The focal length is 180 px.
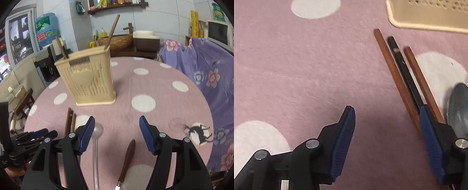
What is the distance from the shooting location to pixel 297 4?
223 mm

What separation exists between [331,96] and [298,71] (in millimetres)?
43

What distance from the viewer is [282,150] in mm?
138

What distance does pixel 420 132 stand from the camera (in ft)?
0.47

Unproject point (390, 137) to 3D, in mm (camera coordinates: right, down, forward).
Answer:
(31, 35, 144)

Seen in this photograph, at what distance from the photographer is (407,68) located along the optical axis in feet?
0.56

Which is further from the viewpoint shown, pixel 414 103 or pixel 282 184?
pixel 414 103

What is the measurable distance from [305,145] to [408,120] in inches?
3.88

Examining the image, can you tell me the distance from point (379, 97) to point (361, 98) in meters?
0.02

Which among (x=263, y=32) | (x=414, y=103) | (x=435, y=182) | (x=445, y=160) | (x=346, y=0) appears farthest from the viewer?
(x=346, y=0)

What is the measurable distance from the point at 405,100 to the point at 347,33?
0.330 feet

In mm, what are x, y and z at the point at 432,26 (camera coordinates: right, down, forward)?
(101, -85, 200)

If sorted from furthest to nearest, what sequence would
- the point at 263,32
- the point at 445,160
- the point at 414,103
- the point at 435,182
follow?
the point at 263,32 > the point at 414,103 > the point at 435,182 > the point at 445,160

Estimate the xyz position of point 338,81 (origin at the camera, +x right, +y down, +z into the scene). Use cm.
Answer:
(-1.2, -1.2, 16.8)

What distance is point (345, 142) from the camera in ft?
0.31

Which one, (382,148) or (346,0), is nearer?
(382,148)

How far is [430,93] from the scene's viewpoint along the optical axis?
0.16 meters

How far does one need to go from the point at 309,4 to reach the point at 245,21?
98 millimetres

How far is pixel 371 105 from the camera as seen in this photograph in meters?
0.16

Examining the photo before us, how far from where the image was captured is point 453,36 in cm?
20.0

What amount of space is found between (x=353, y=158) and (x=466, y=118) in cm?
9.8

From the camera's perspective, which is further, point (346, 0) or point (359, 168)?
point (346, 0)

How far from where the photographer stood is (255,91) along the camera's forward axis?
6.34 inches
